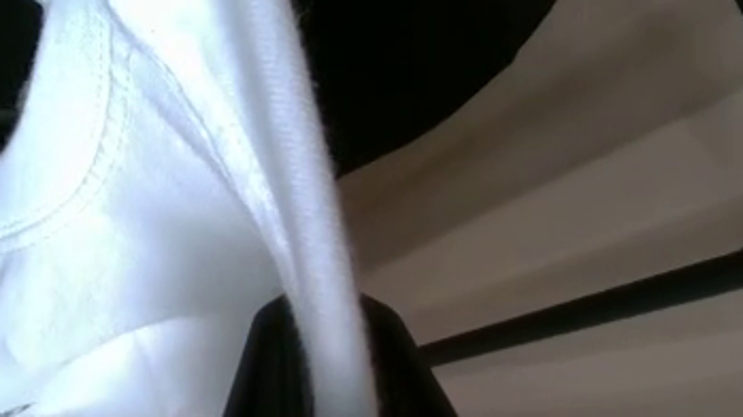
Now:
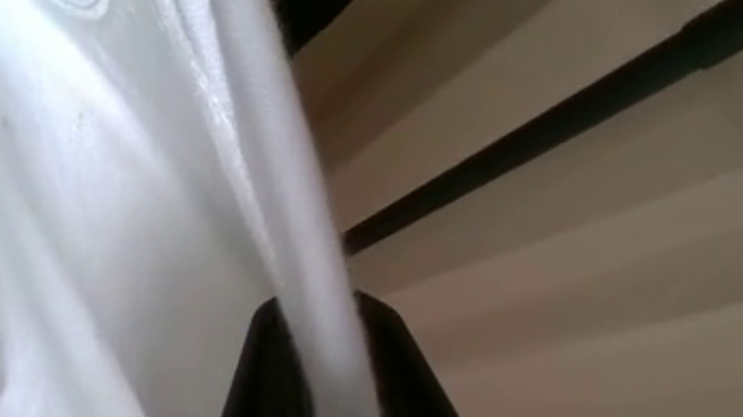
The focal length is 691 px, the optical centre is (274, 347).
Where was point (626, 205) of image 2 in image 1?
[664, 335]
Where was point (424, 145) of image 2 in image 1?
[473, 251]
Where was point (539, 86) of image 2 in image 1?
[591, 216]
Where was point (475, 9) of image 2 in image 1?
[538, 140]
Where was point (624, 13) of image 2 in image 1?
[679, 166]
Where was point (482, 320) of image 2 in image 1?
out of view
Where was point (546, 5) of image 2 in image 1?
[606, 147]
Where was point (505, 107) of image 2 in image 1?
[556, 229]
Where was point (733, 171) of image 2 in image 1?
out of view
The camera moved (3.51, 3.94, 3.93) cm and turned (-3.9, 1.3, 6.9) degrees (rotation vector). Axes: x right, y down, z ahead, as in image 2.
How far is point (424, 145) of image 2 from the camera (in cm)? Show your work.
In image 1: (473, 251)
Lens distortion: small
With the camera's turn undone = (473, 251) rotated by (3.9, -1.3, -6.9) degrees = (443, 181)
Shift in y = 181 - 145 = 36 px
Pixels from centre = 181 - 347 = -166 px
Depth = (focal length * move down - pixels from centre * move ahead) / shift = (691 * 3.94 - (-166) * 3.93) / 36 = (2722.54 - (-652.38)) / 36 = 3374.92 / 36 = 93.7 cm
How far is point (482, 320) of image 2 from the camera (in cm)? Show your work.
In image 1: out of view, so can't triangulate
Depth: about 116.6 cm
